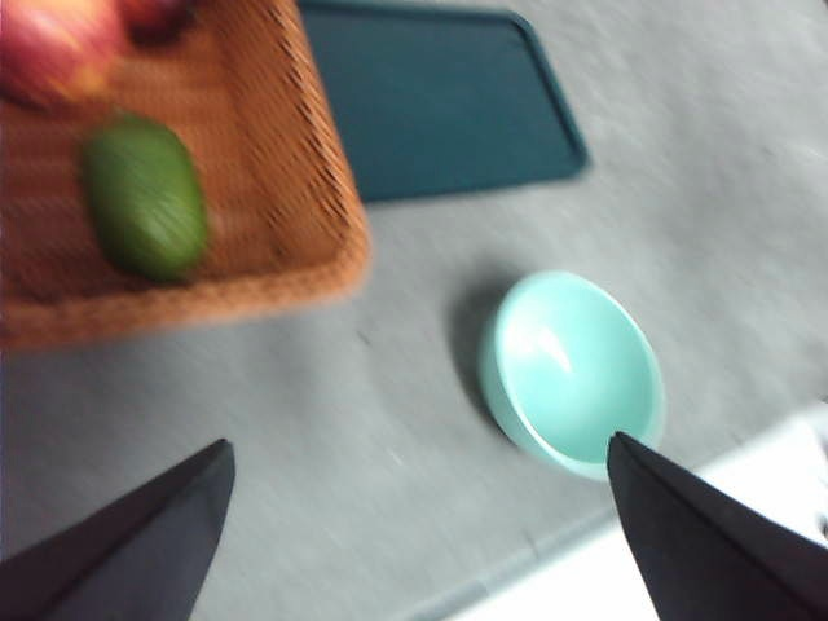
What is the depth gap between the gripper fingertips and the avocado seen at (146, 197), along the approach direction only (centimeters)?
Around 16.0 centimeters.
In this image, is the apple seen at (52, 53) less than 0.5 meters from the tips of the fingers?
Yep.
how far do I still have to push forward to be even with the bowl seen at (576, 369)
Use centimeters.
Around 26.9 centimeters.
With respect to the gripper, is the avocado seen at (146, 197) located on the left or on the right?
Left.
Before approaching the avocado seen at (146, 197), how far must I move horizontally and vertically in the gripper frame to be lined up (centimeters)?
Left: 12.5 centimeters / up: 2.6 centimeters.
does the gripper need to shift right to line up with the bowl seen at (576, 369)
Yep.
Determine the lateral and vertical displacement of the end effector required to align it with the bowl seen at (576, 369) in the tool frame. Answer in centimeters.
Right: 10.7 centimeters / down: 11.2 centimeters.
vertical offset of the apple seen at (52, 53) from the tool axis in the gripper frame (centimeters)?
Up: 8.7 centimeters.
